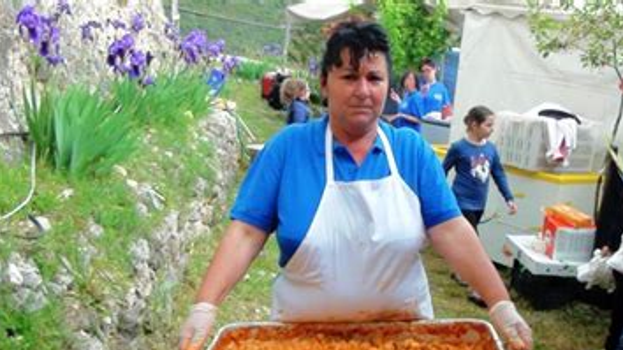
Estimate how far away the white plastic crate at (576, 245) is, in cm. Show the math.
Opposite edges: (553, 245), (593, 245)
True size ≈ 31.6 cm
Size in the image = 593 - 553 = 40 px
Focal length ≈ 830 px
Depth = focal length * true size / size in the image = 830 * 31.6 / 40 = 655.7 cm
